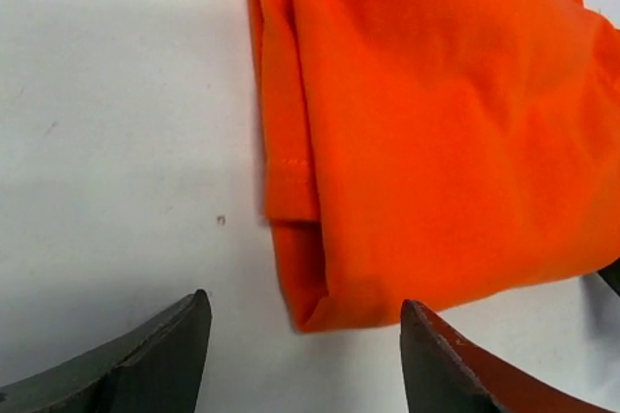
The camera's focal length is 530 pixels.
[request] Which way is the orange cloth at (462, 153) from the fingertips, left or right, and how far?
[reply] About 0.058 meters right, I think.
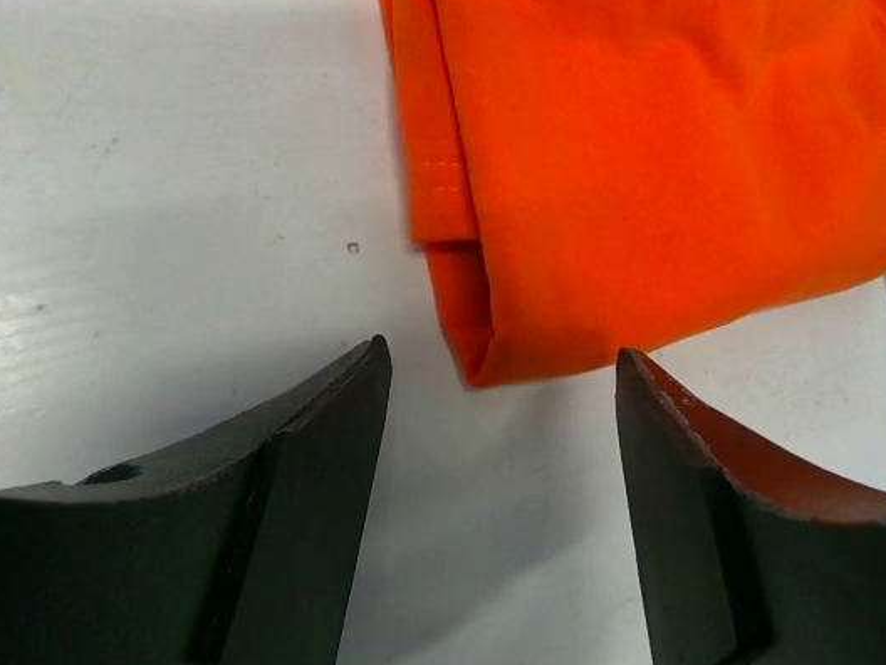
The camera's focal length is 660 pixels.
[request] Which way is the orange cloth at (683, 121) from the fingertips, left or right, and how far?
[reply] About 0.051 meters right, I think.
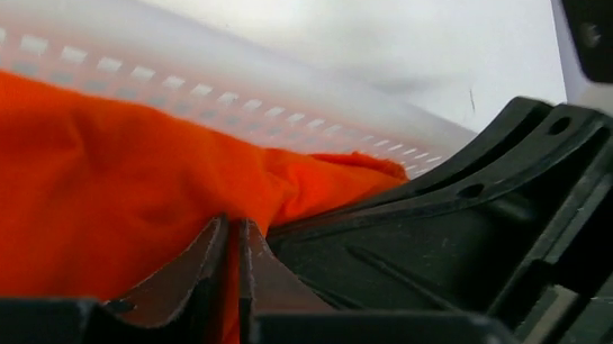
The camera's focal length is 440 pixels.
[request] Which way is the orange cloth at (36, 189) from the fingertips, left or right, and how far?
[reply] About 0.056 meters left, I think.
